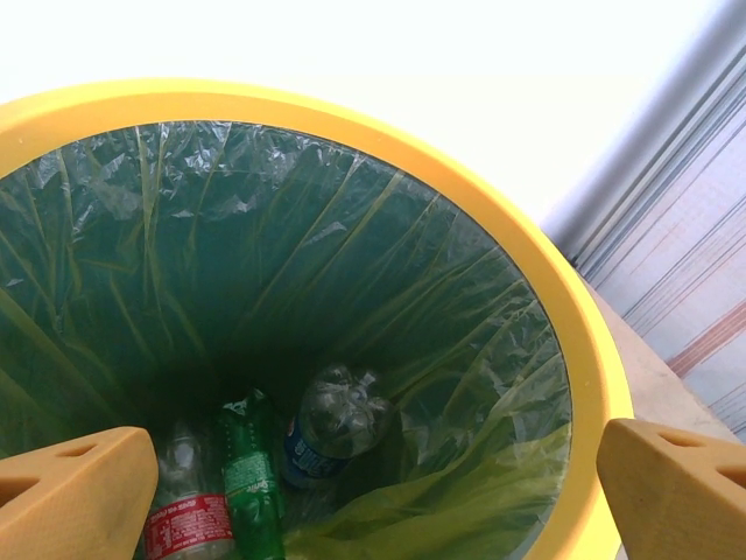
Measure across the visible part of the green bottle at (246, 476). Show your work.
Actual size: about 3.8 cm
Opposite edges: (224, 479), (274, 474)
Apparent size = sqrt((274 - 224)^2 + (479 - 474)^2) = 50 px
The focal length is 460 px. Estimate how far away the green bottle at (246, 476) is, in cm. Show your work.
Depth = focal length * actual size / apparent size = 460 * 3.8 / 50 = 35.0 cm
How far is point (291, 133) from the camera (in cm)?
27.1
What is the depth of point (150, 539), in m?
0.304
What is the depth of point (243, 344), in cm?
36.6
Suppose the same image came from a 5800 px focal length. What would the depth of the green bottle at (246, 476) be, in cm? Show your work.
Depth = focal length * actual size / apparent size = 5800 * 3.8 / 50 = 440.8 cm
